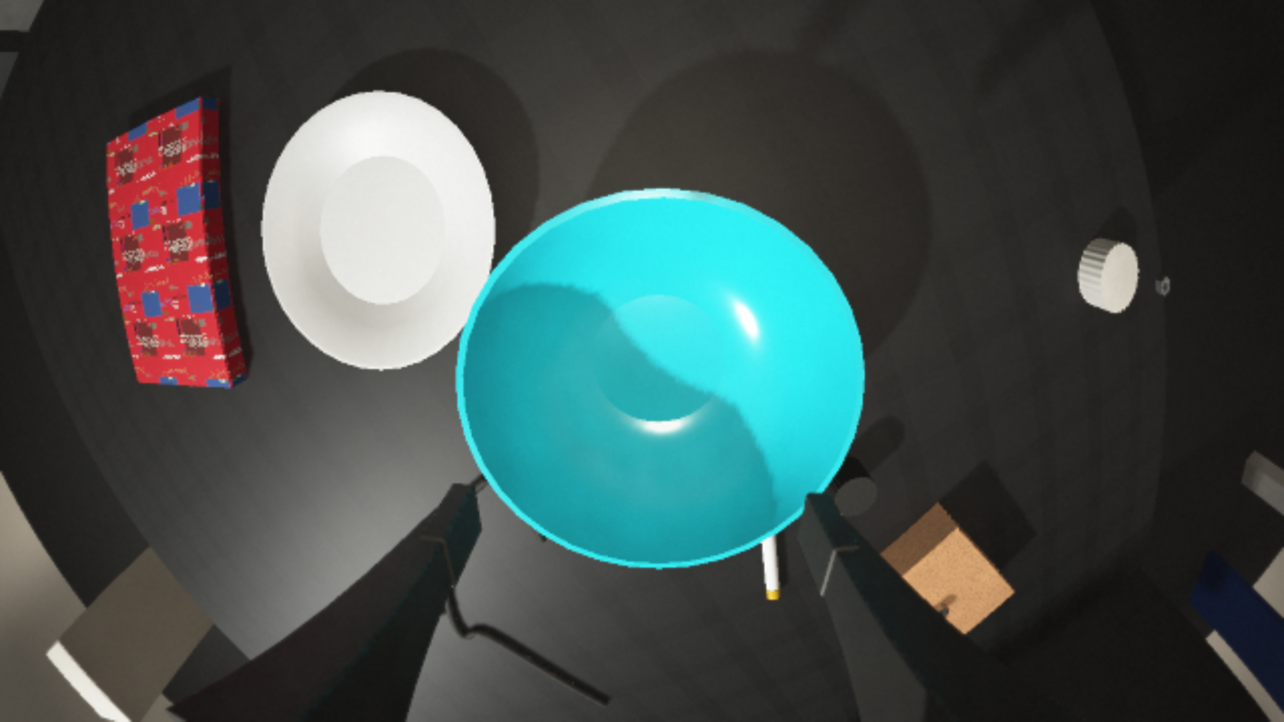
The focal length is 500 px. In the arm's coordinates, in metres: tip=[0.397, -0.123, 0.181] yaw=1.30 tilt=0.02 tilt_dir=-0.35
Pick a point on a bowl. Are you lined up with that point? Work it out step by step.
Bowl: at (659, 378)
Where the gripper would land: (644, 359)
Offset right in the picture ~ 0.008 m
Offset up in the picture ~ -0.009 m
Picture right, in the arm's axes = (cos(yaw), sin(yaw)) = (cos(1.30), sin(1.30)) = (0.267, 0.964)
Picture up, in the arm's axes = (-sin(yaw), cos(yaw)) = (-0.964, 0.267)
Move = offset right * picture right + offset up * picture up = 0.008 * (0.267, 0.964) + (-0.009) * (-0.964, 0.267) = (0.011, 0.005) m
Target = tip + move = (0.397, -0.123) + (0.011, 0.005) = (0.408, -0.118) m
Length of the move = sqrt(0.011**2 + 0.005**2) = 0.012 m
Lined up (within 0.02 m)? 0.012 < 0.02, so yes
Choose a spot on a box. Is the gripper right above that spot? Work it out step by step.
Box: at (949, 568)
Where the gripper would land: (644, 359)
Offset right in the picture ~ 0.203 m
Offset up in the picture ~ -0.132 m
Picture right, in the arm's axes = (cos(yaw), sin(yaw)) = (cos(1.30), sin(1.30)) = (0.267, 0.964)
Picture up, in the arm's axes = (-sin(yaw), cos(yaw)) = (-0.964, 0.267)
Move = offset right * picture right + offset up * picture up = 0.203 * (0.267, 0.964) + (-0.132) * (-0.964, 0.267) = (0.181, 0.160) m
Target = tip + move = (0.397, -0.123) + (0.181, 0.160) = (0.578, 0.037) m
Length of the move = sqrt(0.181**2 + 0.160**2) = 0.242 m
Lined up (within 0.02 m)? 0.242 >= 0.02, so no
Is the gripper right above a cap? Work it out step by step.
Cap: at (851, 488)
Where the gripper would land: (644, 359)
Offset right in the picture ~ 0.114 m
Offset up in the picture ~ -0.065 m
Picture right, in the arm's axes = (cos(yaw), sin(yaw)) = (cos(1.30), sin(1.30)) = (0.267, 0.964)
Picture up, in the arm's axes = (-sin(yaw), cos(yaw)) = (-0.964, 0.267)
Move = offset right * picture right + offset up * picture up = 0.114 * (0.267, 0.964) + (-0.065) * (-0.964, 0.267) = (0.093, 0.093) m
Target = tip + move = (0.397, -0.123) + (0.093, 0.093) = (0.490, -0.030) m
Length of the move = sqrt(0.093**2 + 0.093**2) = 0.132 m
Lined up (within 0.02 m)? 0.132 >= 0.02, so no
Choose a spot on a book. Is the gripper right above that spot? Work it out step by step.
Book: at (173, 249)
Where the gripper would land: (644, 359)
Offset right in the picture ~ -0.302 m
Offset up in the picture ~ 0.073 m
Picture right, in the arm's axes = (cos(yaw), sin(yaw)) = (cos(1.30), sin(1.30)) = (0.267, 0.964)
Picture up, in the arm's axes = (-sin(yaw), cos(yaw)) = (-0.964, 0.267)
Move = offset right * picture right + offset up * picture up = -0.302 * (0.267, 0.964) + 0.073 * (-0.964, 0.267) = (-0.151, -0.272) m
Target = tip + move = (0.397, -0.123) + (-0.151, -0.272) = (0.246, -0.395) m
Length of the move = sqrt((-0.151)**2 + (-0.272)**2) = 0.311 m
Lined up (within 0.02 m)? 0.311 >= 0.02, so no
